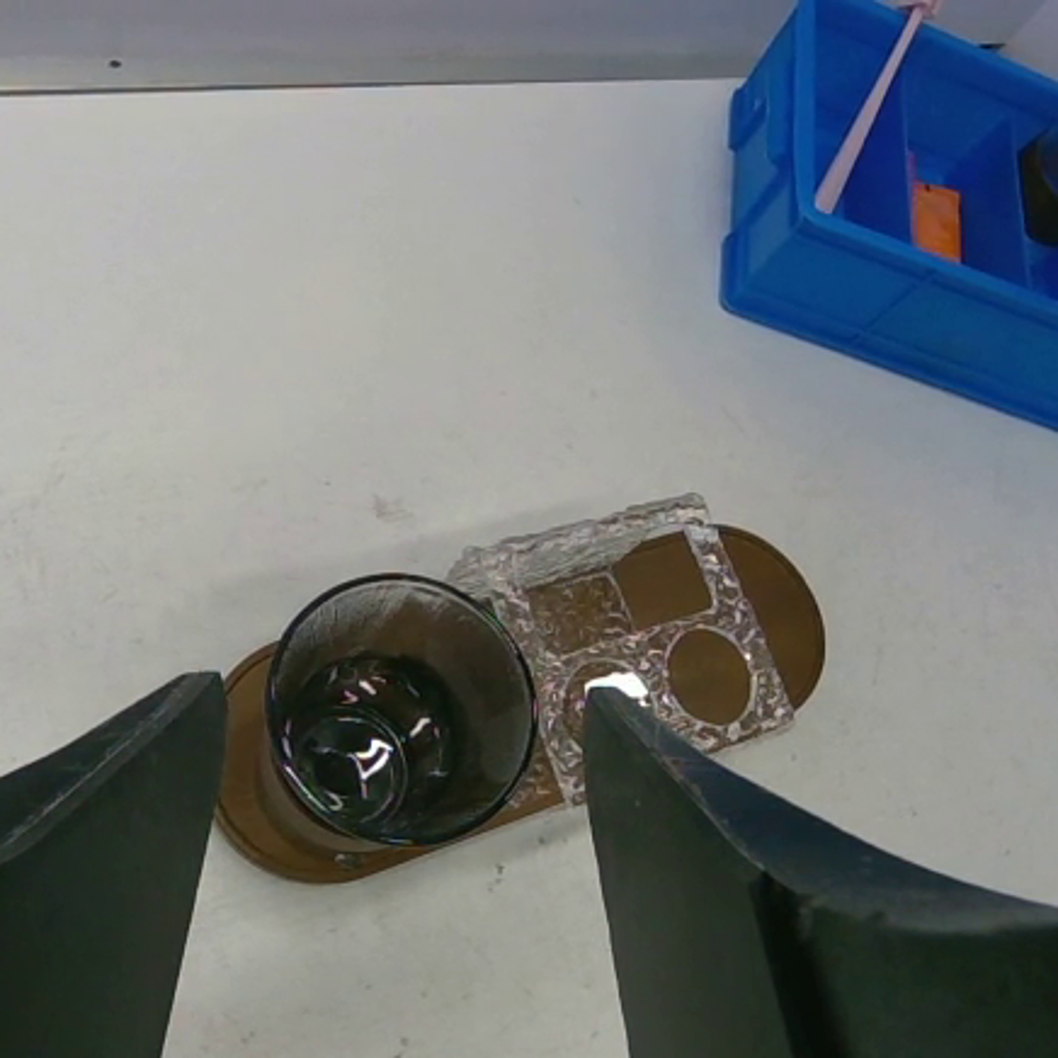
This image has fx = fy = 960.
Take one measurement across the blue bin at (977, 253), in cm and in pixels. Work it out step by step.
True size: about 20.8 cm
Edge pixels: (931, 381), (1042, 78)
Size in the image = sqrt((1042 - 931)^2 + (381 - 78)^2) = 323 px
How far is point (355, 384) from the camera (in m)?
0.473
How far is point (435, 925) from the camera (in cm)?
39.4
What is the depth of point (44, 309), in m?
0.439
